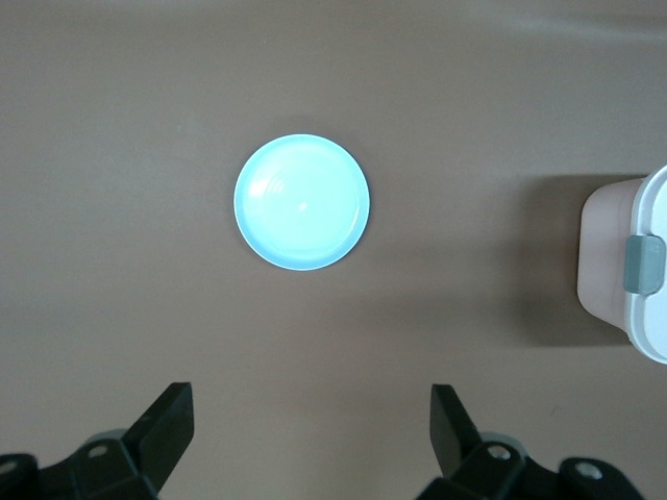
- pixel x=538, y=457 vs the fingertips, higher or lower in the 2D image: lower
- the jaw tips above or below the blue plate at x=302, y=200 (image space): below
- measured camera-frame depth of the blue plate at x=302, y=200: 56.7 centimetres
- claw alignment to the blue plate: 3.8 centimetres left, 10.2 centimetres up
